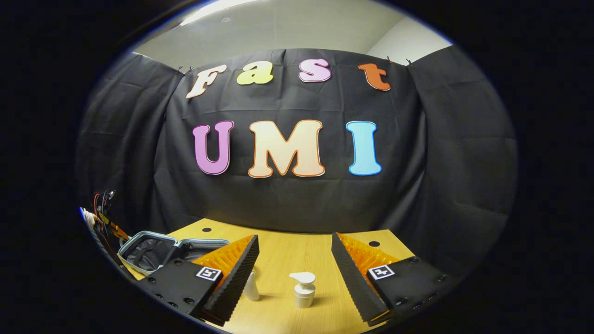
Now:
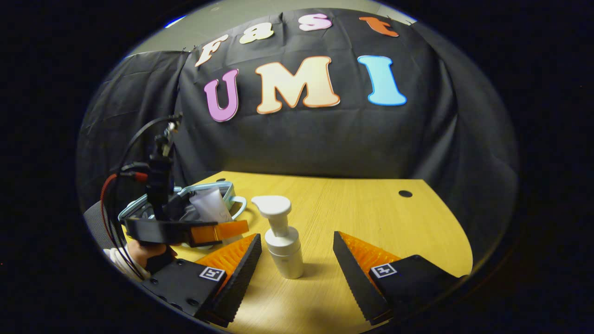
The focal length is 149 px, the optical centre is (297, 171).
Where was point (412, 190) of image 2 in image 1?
[380, 240]
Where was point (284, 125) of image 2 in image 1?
[272, 190]
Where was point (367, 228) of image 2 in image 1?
hidden
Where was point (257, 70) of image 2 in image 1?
[251, 127]
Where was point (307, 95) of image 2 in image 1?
[296, 164]
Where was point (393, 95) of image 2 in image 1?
[370, 166]
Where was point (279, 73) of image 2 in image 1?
[272, 135]
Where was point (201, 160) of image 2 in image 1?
[182, 203]
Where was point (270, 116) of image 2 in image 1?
[260, 179]
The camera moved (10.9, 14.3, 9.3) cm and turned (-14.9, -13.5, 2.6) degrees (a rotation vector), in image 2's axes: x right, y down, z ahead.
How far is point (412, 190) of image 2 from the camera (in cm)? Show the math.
Match in image 1: (380, 240)
Lens distortion: too large to triangulate
Estimated depth ~ 46.1 cm
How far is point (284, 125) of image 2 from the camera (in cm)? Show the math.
Match in image 1: (272, 190)
Lens distortion: too large to triangulate
Estimated depth ~ 63.3 cm
